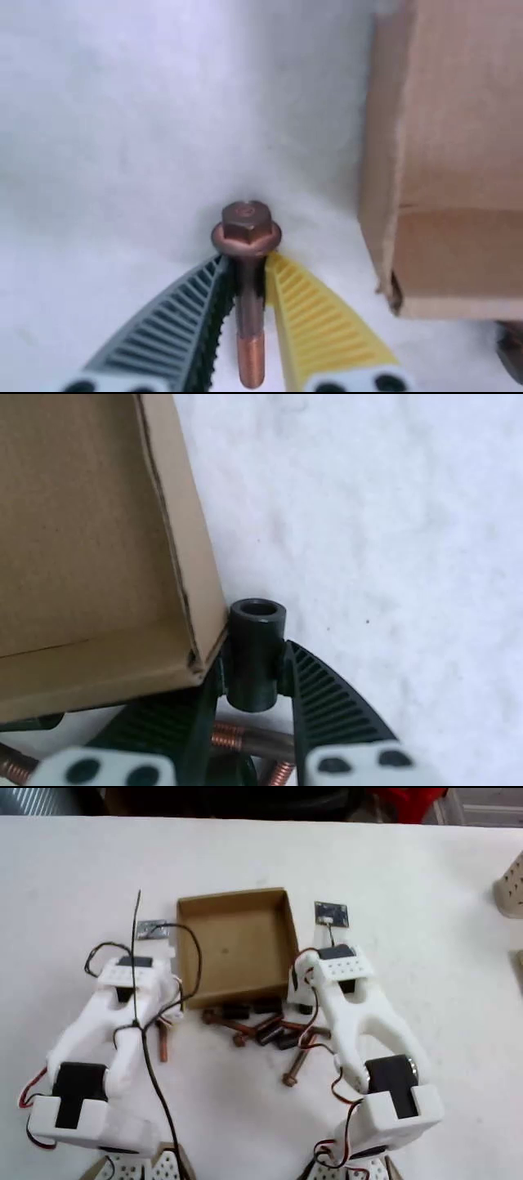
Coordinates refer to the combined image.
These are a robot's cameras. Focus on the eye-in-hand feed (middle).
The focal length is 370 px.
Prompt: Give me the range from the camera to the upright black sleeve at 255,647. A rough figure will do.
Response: 4 in

